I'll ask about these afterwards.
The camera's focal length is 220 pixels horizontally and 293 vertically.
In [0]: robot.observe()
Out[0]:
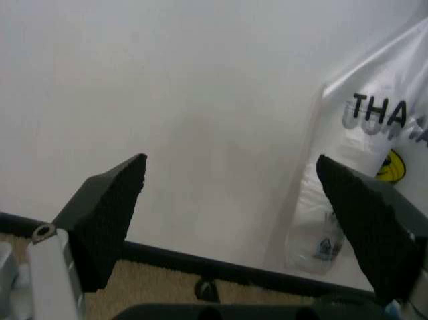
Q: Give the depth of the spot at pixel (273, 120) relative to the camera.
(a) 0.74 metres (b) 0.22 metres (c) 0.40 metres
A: (c) 0.40 metres
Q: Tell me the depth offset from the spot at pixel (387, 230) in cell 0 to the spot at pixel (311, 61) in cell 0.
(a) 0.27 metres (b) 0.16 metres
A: (a) 0.27 metres
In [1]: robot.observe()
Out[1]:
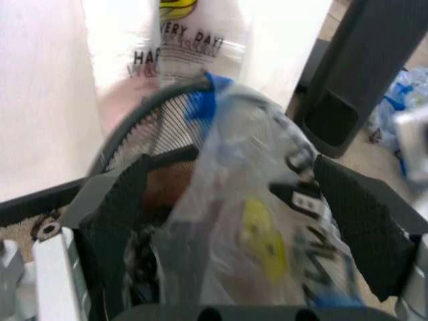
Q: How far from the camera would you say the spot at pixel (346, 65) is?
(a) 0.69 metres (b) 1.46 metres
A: (a) 0.69 metres
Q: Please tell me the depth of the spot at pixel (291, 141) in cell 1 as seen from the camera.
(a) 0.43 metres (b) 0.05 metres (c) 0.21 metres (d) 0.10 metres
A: (c) 0.21 metres
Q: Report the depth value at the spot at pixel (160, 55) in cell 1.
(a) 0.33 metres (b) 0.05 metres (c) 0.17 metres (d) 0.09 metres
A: (a) 0.33 metres
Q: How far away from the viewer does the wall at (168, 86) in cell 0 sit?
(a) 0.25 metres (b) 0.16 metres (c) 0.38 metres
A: (c) 0.38 metres
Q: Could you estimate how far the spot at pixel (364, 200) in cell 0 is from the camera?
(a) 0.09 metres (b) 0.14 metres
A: (a) 0.09 metres
